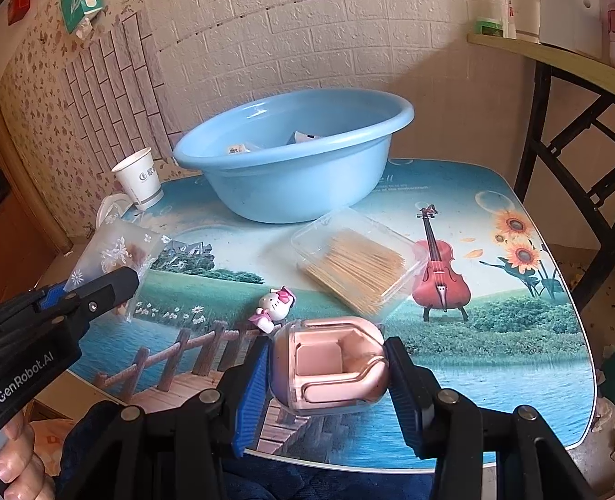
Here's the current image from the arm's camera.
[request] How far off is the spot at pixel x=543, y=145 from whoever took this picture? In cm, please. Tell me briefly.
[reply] Approximately 43.7 cm.
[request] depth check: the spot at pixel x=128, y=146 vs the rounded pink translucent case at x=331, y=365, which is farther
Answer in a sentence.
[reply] It's the spot at pixel x=128, y=146.
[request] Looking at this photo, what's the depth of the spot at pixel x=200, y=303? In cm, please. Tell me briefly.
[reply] Around 22.1 cm.
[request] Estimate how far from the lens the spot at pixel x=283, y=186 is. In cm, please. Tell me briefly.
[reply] About 22.5 cm.
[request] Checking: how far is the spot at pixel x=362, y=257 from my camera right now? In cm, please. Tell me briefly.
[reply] Around 21.6 cm.
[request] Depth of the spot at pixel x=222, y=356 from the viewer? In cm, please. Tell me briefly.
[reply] Somewhere near 18.0 cm.
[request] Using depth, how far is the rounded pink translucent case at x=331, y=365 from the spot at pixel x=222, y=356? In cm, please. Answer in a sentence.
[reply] That's roughly 10.9 cm.
